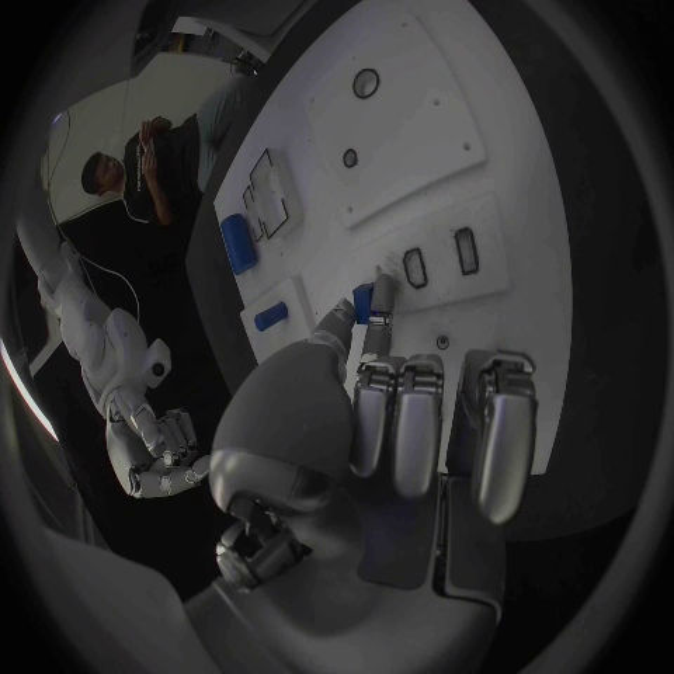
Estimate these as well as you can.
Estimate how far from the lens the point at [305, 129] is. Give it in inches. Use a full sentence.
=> The camera sees the point at [305, 129] at a depth of 5.2 in.
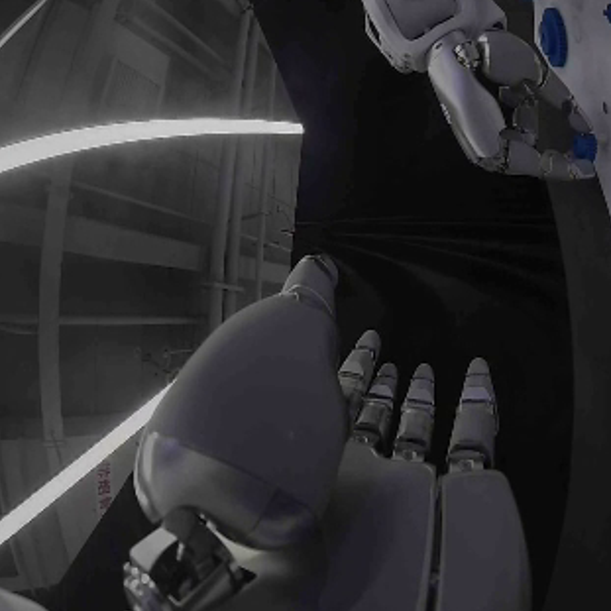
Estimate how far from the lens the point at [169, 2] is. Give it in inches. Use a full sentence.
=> The camera sees the point at [169, 2] at a depth of 76.7 in.
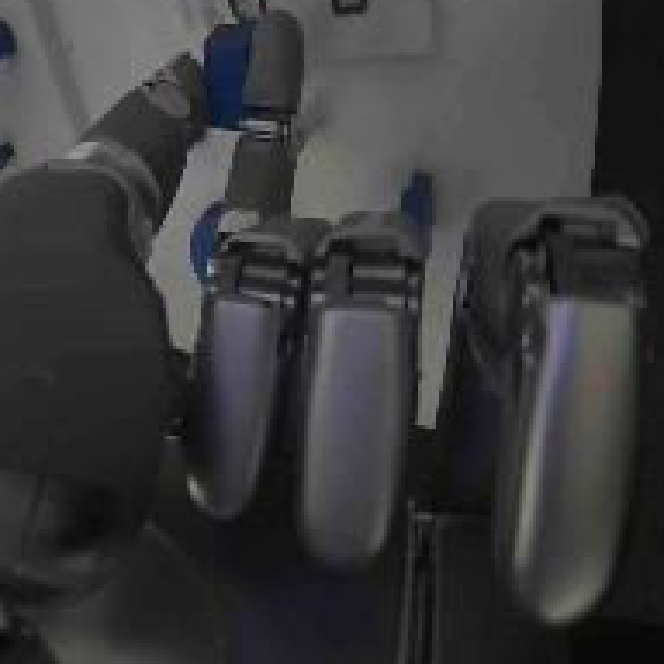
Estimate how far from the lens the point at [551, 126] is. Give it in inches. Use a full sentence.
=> The camera sees the point at [551, 126] at a depth of 5.4 in.
